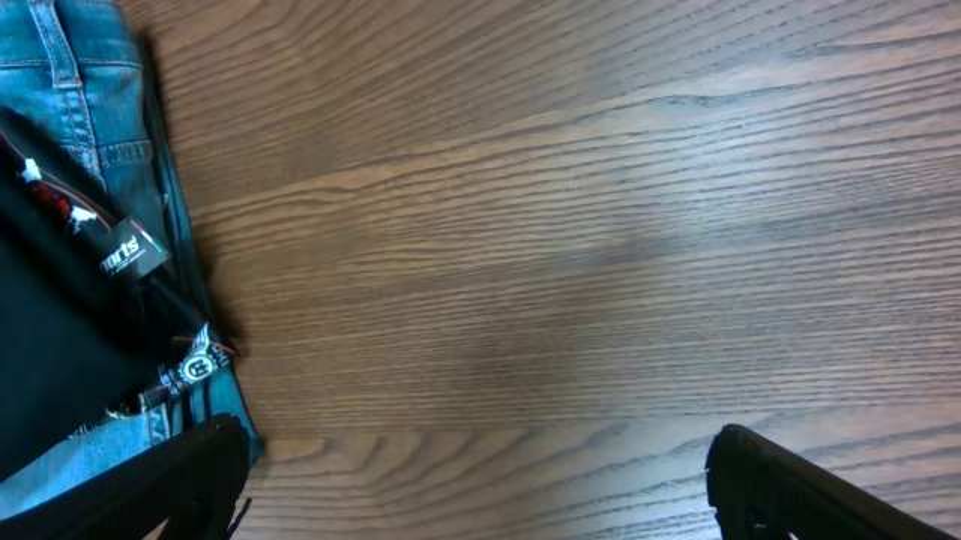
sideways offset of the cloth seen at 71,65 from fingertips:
Left: 23.3 centimeters
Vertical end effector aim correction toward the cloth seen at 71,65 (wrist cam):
Up
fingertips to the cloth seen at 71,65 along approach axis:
22.7 centimeters
